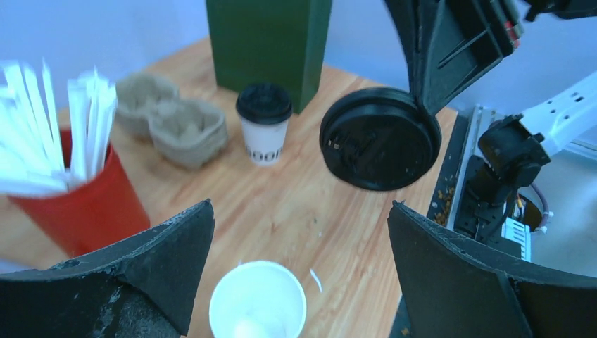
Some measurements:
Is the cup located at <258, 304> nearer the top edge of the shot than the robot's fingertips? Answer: no
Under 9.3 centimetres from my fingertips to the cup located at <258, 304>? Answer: no
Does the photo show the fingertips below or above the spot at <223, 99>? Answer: below
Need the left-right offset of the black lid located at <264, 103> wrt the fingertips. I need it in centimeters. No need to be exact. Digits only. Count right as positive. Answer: -6
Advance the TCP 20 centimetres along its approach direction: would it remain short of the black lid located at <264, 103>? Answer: yes
